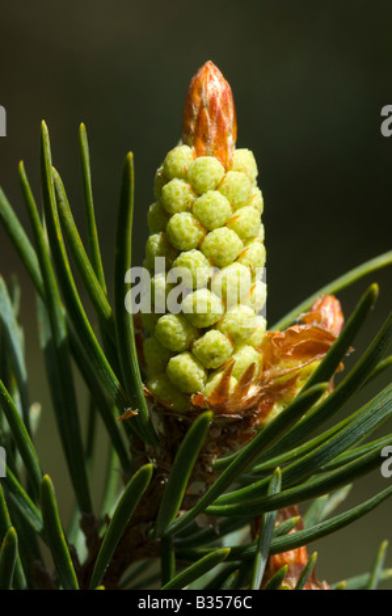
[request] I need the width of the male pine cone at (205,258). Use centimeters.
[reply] 1.1 centimeters.
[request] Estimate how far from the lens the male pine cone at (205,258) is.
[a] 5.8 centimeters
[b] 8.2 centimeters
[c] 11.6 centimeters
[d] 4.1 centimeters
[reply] [c] 11.6 centimeters
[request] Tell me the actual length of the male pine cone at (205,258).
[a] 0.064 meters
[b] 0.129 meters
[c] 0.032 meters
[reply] [c] 0.032 meters
